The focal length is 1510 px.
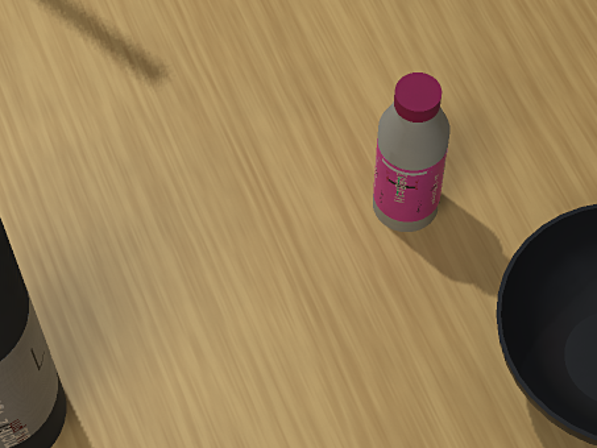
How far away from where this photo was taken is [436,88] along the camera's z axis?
3.176 ft

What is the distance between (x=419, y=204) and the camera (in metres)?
1.048

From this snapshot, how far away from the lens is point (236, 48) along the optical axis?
1.159 metres

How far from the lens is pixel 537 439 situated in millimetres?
1004

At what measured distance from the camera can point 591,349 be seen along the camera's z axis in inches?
40.58

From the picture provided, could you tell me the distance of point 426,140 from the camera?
3.232 feet

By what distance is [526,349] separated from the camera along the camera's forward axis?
3.329ft
